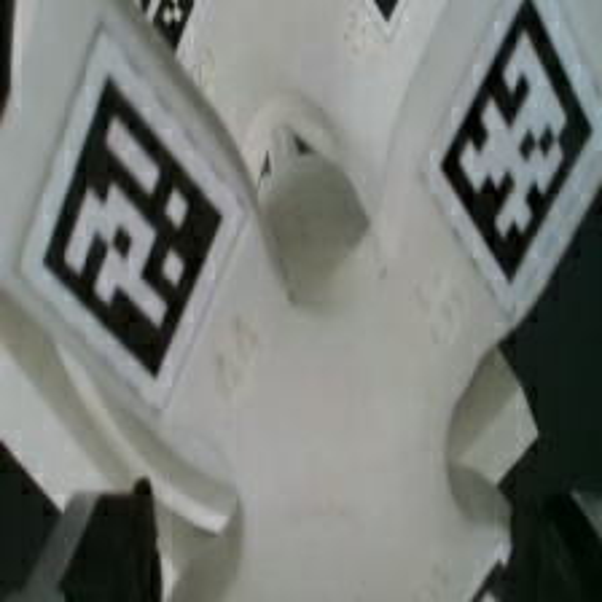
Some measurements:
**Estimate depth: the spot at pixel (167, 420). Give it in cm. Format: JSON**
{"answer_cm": 7.5}

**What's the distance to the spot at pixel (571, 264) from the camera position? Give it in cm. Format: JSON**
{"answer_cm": 21.0}

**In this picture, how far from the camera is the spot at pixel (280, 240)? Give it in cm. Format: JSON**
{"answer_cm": 9.4}

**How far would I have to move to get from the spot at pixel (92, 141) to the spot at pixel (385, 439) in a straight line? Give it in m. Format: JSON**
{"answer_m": 0.058}

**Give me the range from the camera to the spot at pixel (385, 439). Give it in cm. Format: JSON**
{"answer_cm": 8.2}

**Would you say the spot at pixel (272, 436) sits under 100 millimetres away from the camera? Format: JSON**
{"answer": true}

